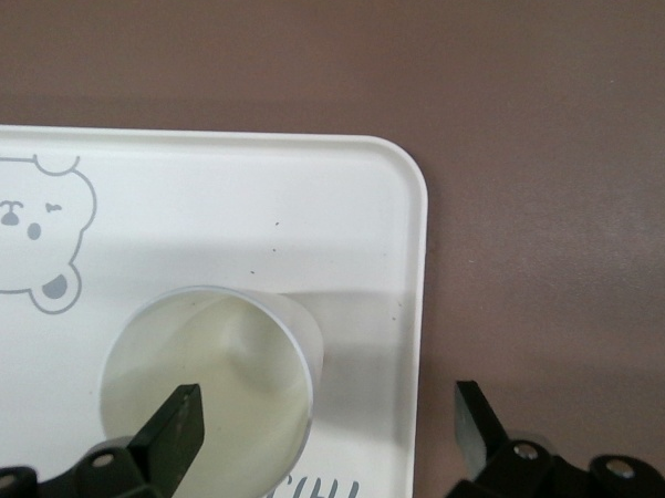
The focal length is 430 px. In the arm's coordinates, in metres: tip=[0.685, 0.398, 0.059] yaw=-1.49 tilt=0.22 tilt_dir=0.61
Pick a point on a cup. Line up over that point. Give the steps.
Cup: pixel (210, 377)
Where the gripper would land: (347, 357)
Gap right in the image ≈ -0.069 m
Gap up in the image ≈ -0.008 m
Image right, in the arm's axes = (cos(yaw), sin(yaw)) = (cos(-1.49), sin(-1.49)) = (0.081, -0.997)
Image up, in the arm's axes = (-sin(yaw), cos(yaw)) = (0.997, 0.081)
Move = gap right × image right + gap up × image up = -0.069 × (0.081, -0.997) + (-0.008) × (0.997, 0.081) = (-0.014, 0.068) m
New position = tip + move = (0.685, 0.398) + (-0.014, 0.068) = (0.671, 0.466) m
Distance to move = √((-0.014)² + 0.068²) = 0.069 m
Lined up already (within 0.02 m)? 0.069 ≥ 0.02, so no
